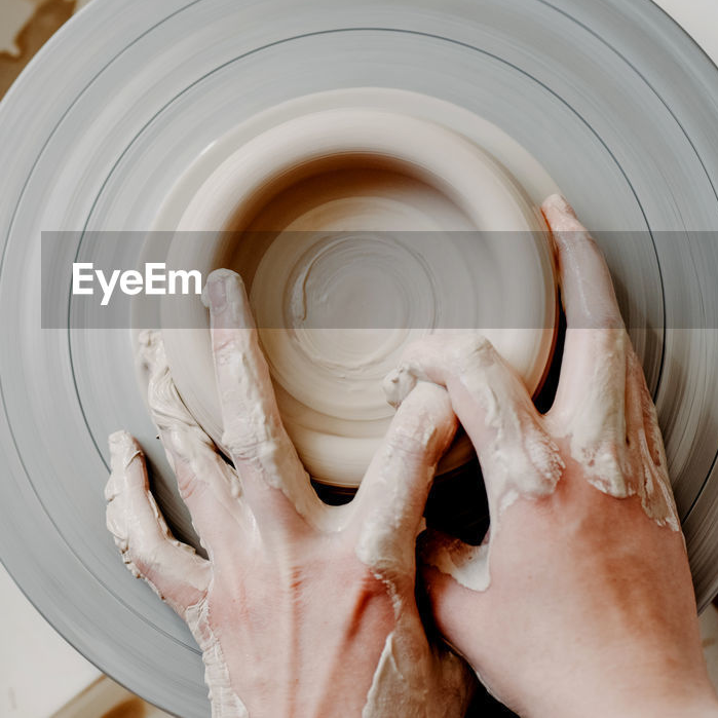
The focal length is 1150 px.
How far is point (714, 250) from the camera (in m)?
0.383
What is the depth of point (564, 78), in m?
0.391
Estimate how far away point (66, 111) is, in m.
0.405
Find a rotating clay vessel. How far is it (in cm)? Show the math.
Pixel: (360, 268)
Edge pixels: (162, 332), (537, 213)
Apparent size = √((537 - 162)² + (332 - 213)²) = 393 px
True size ≈ 12.8 cm
Distance = focal length · true size / apparent size = 1150 · 12.8 / 393 = 37.5 cm
